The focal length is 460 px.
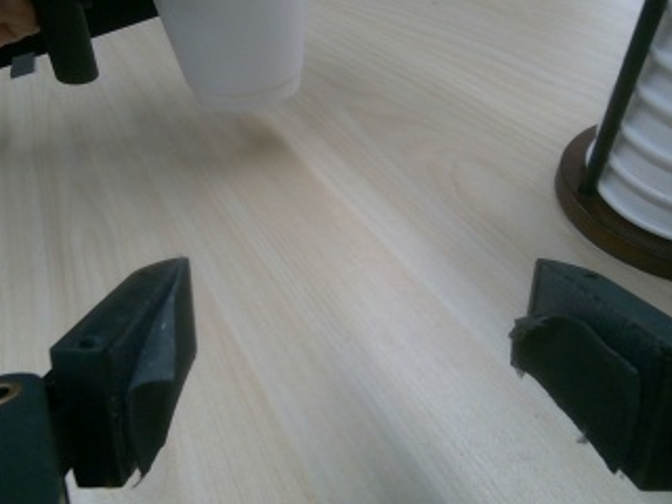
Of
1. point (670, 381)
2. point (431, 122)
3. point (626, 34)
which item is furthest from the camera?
point (626, 34)

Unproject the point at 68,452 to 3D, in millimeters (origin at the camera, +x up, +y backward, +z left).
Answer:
(-29, -64, 39)

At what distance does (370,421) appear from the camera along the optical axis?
6.42 inches

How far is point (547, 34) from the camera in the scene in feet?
1.123

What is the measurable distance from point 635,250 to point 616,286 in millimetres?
127

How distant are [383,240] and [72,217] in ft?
0.579

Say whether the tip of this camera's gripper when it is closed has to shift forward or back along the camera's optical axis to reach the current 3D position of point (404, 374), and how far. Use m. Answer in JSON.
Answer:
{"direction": "forward", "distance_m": 0.061}

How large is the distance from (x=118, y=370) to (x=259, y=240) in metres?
0.167

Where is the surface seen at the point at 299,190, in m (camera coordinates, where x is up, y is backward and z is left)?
(0.034, -0.251, 0.020)

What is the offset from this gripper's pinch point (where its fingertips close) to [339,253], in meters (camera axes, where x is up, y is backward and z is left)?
(0.006, -0.105, 0.003)

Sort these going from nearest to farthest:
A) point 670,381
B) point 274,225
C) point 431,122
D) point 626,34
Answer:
point 670,381, point 274,225, point 431,122, point 626,34

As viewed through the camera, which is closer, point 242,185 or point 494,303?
point 494,303

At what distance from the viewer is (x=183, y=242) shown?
232mm

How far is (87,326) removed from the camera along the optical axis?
6.7cm

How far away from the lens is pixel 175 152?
0.941 ft

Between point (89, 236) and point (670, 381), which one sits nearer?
point (670, 381)

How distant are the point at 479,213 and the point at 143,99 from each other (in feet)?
0.853

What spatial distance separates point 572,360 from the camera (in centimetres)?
8.5

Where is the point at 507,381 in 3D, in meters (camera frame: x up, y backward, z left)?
(-0.047, -0.169, -0.062)

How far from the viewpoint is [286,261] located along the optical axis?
21.7cm

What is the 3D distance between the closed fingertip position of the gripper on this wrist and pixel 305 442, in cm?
7.8

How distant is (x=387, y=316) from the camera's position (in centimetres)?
19.2

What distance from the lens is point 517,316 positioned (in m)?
0.186

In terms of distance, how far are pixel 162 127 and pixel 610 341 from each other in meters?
0.301

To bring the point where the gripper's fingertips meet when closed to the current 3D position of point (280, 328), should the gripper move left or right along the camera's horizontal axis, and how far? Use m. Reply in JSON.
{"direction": "left", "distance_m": 0.027}

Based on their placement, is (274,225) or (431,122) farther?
(431,122)

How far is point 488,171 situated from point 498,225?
0.041m
